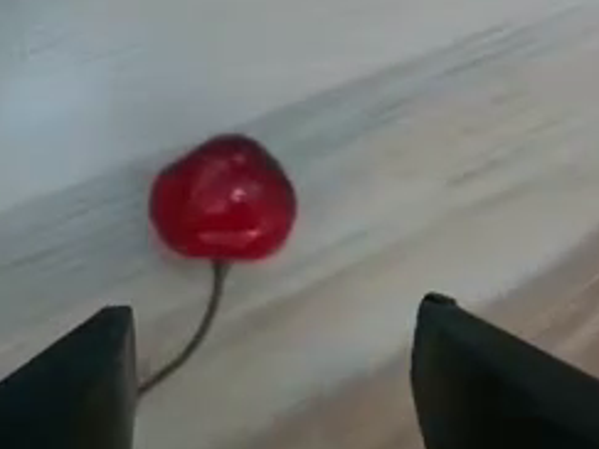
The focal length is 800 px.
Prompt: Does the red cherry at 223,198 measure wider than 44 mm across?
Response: no

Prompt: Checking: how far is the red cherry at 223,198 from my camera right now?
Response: roughly 145 mm

